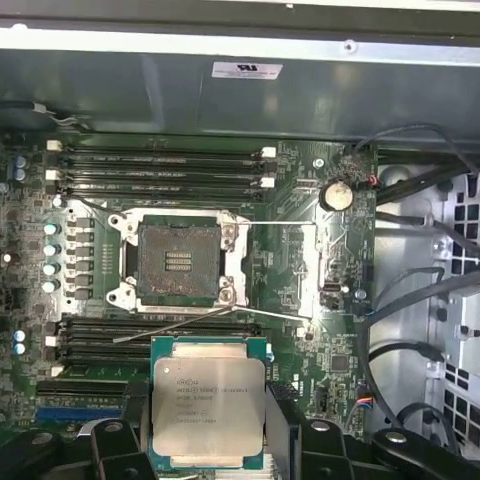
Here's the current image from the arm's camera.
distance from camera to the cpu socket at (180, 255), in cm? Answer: 28.8
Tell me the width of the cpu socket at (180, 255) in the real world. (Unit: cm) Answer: 8.6
